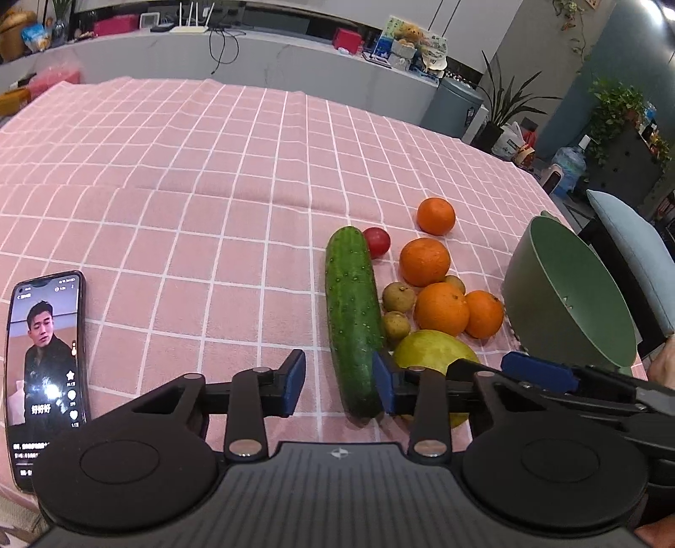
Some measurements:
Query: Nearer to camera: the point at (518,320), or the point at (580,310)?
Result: point at (518,320)
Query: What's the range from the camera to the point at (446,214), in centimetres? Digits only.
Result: 31.7
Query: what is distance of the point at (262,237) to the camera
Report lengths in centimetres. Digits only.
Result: 26.1
